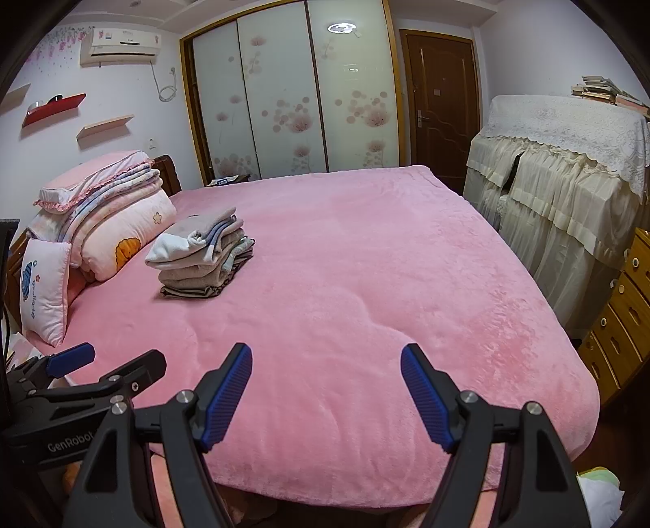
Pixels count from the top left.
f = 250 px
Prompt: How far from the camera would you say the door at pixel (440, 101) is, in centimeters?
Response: ~213.0 centimeters

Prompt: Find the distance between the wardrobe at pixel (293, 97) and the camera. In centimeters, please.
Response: ~186.1 centimeters

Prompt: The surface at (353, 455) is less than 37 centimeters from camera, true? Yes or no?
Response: Yes

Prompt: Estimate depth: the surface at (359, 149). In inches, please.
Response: ~83.4 inches

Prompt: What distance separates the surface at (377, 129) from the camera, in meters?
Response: ~1.972 meters

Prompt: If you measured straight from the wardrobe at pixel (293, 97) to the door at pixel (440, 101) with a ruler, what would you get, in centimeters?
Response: ~171.6 centimeters

